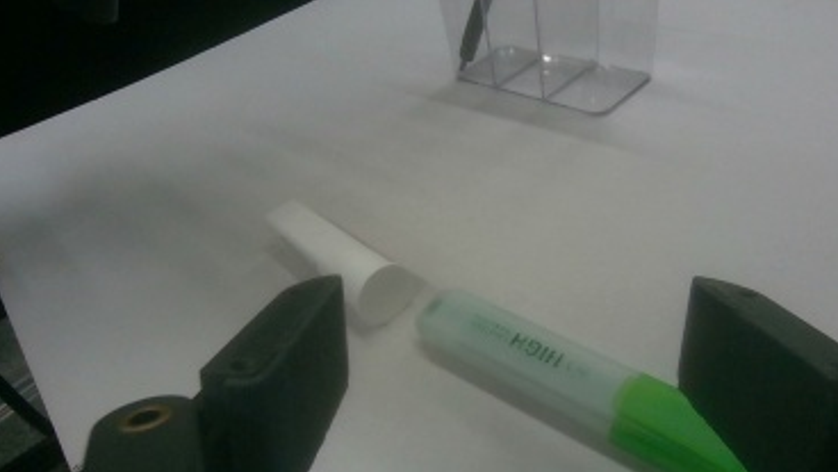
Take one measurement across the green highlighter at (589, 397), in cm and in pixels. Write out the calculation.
Real size ~ 2.4 cm
Edges: (576, 423), (611, 359)
Apparent size = sqrt((611 - 576)**2 + (423 - 359)**2) = 73 px
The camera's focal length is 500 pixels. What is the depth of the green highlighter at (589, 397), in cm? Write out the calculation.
Distance = focal length * real size / apparent size = 500 * 2.4 / 73 = 16.4 cm
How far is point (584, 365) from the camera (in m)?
0.161
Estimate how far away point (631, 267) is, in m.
0.207
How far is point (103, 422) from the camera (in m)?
0.062
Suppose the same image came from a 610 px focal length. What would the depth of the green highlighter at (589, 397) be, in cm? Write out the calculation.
Distance = focal length * real size / apparent size = 610 * 2.4 / 73 = 20.1 cm
